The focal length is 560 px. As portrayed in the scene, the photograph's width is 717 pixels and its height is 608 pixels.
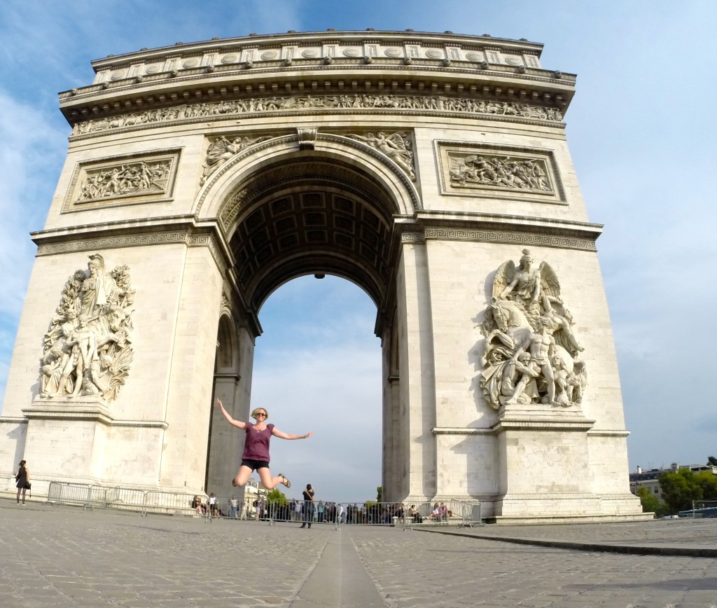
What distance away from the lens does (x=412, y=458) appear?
13.8 meters

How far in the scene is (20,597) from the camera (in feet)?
6.67

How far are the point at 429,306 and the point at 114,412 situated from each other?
28.8 ft

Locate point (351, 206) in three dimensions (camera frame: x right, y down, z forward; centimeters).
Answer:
(-27, -356, 2044)

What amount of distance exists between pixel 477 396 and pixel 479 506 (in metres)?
2.76

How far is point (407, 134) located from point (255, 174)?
5.10 meters

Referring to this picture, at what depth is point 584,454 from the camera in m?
12.9

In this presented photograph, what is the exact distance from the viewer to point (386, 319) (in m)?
22.2

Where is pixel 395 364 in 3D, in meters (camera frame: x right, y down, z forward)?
(1.41, 2.28, 20.98)

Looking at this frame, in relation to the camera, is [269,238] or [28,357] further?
[269,238]

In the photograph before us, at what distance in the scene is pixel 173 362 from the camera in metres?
15.1

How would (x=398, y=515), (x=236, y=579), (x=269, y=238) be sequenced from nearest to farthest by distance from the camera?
1. (x=236, y=579)
2. (x=398, y=515)
3. (x=269, y=238)

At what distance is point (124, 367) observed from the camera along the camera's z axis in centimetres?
1488

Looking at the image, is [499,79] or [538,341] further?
[499,79]

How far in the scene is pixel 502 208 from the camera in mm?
16531

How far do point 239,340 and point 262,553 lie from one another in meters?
17.7

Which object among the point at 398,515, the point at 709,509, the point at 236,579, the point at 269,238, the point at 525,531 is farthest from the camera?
the point at 269,238

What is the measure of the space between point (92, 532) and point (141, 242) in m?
12.0

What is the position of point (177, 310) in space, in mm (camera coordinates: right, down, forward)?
(-5060, 186, 15578)

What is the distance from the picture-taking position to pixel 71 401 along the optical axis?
1408 cm

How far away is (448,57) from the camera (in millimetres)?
19641

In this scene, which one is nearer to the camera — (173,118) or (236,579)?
(236,579)

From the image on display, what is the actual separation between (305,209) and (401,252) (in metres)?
6.05
